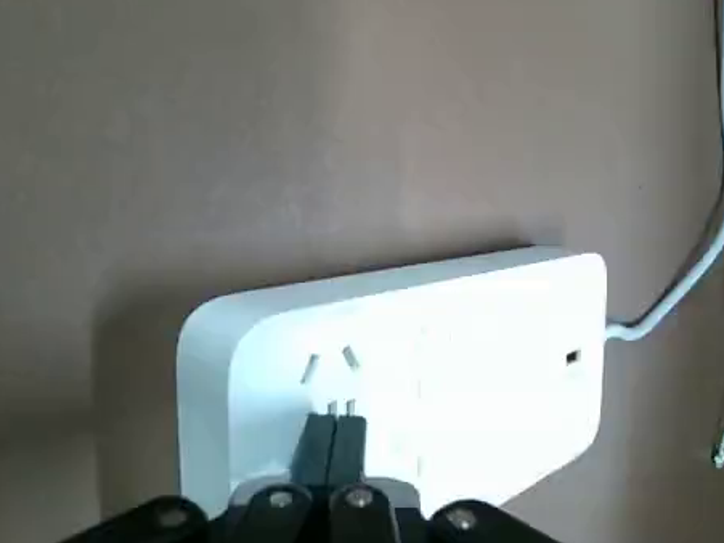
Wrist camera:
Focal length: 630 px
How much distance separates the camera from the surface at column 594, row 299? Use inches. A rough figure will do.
10
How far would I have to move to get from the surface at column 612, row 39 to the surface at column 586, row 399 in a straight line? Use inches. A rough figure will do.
7
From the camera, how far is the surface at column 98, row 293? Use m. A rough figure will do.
0.15
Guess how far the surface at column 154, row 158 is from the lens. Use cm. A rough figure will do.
15
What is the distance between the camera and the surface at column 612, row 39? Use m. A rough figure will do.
0.30
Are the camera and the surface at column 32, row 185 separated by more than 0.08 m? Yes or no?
Yes.
